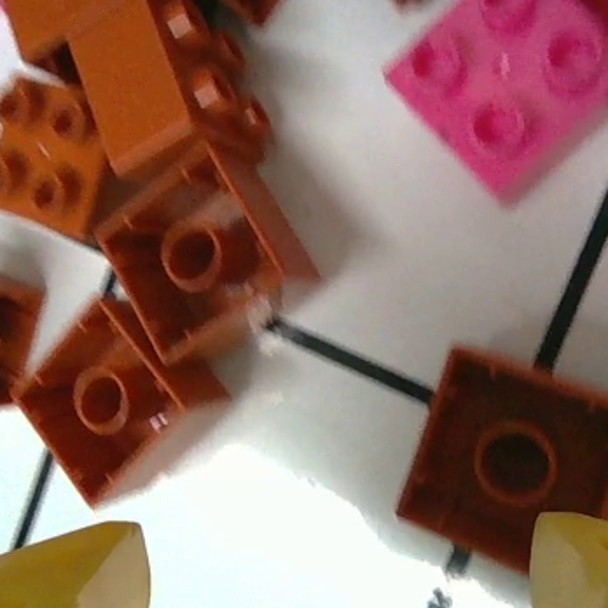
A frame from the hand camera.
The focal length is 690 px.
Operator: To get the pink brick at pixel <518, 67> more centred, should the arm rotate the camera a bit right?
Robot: yes
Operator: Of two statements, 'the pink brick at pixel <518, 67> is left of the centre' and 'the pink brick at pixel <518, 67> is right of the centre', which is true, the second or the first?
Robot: the second
